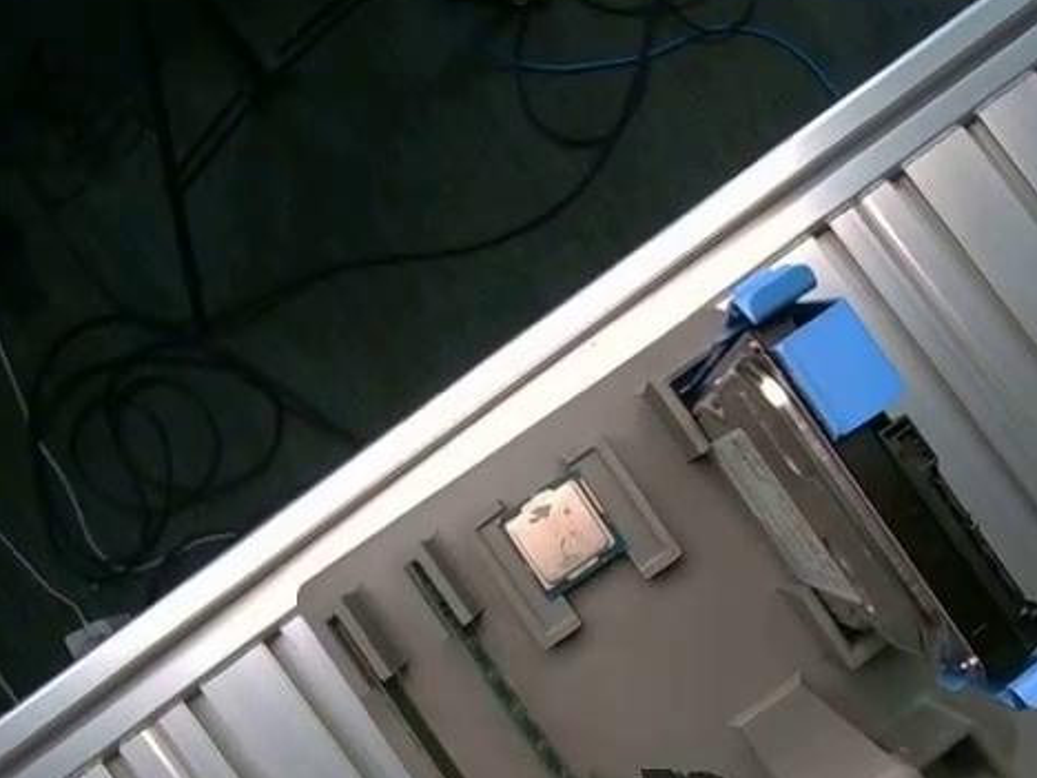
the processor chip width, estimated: 1.4 inches.
